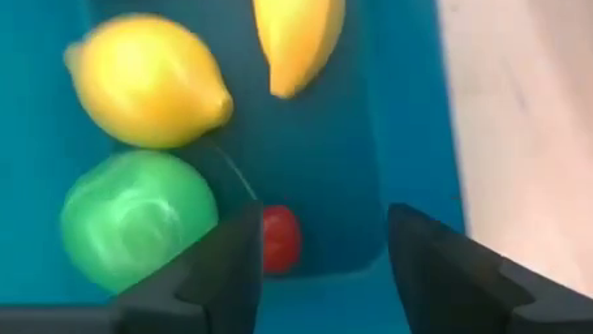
- Explaining to a person looking back at the camera: is the yellow lemon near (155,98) on their left or right relative to the red cherry near (282,232)?
- Right
- Reading the picture as a north-up map, is the green ball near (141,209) further north than the yellow lemon?
- No
- With x set to the red cherry near (282,232)'s center column, would img[:, :x] contain the green ball's center?
- Yes
- If the green ball were slid right in the camera's view with the gripper held still, would the two get closer?
- Yes
- If you crop this photo from the bottom edge upward, is the red cherry near (282,232) the last of the two to be cut away, compared with the yellow lemon?
- No
